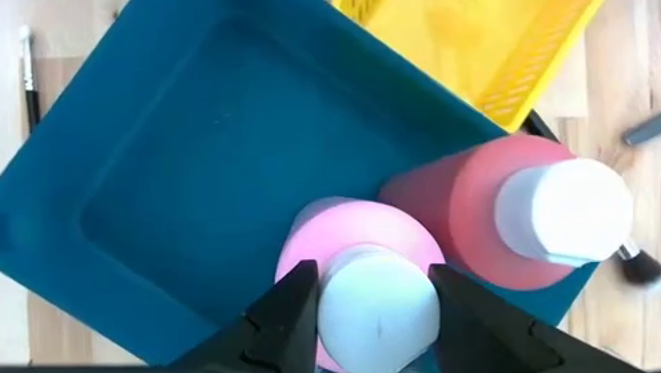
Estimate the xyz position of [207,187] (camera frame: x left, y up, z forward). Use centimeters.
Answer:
(7.5, -0.1, 26.5)

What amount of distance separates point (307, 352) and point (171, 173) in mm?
208

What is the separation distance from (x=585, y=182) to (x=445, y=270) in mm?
45

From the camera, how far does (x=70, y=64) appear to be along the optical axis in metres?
0.263

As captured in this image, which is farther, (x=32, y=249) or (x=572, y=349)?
(x=32, y=249)

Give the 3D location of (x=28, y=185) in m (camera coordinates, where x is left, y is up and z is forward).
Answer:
(0.148, 0.001, 0.212)

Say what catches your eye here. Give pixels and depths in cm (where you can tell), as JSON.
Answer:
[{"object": "pink bottle", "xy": [315, 250]}, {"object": "red bottle", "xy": [468, 223], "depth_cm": 13.3}, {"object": "blue tray", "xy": [160, 190], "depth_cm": 26.3}]

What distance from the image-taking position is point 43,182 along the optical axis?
0.222 metres

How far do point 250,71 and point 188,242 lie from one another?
111 millimetres

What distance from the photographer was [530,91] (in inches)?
8.82

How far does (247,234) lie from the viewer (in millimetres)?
265

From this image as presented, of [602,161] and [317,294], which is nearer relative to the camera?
[317,294]

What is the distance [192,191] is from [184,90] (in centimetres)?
6.2

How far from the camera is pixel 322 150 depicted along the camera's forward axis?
0.890 ft

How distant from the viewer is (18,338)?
25.2 centimetres

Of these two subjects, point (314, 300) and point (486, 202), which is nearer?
point (314, 300)

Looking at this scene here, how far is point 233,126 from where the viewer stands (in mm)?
268

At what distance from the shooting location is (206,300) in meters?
0.260
